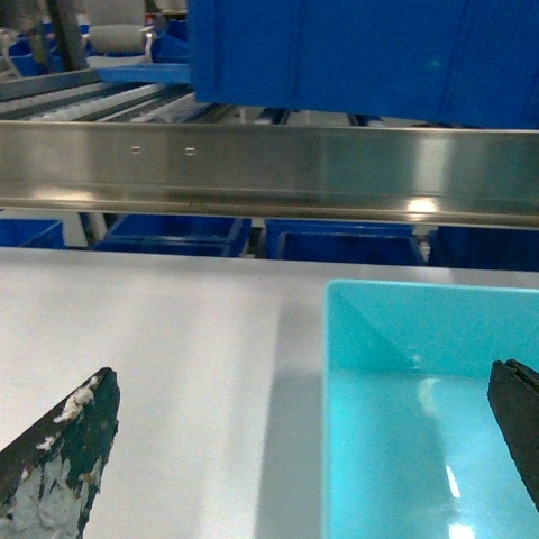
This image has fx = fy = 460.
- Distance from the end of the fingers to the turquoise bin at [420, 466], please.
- 28.7 cm
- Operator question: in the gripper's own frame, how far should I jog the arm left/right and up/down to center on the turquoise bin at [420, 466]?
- 10.7 cm to the right, 22.3 cm down
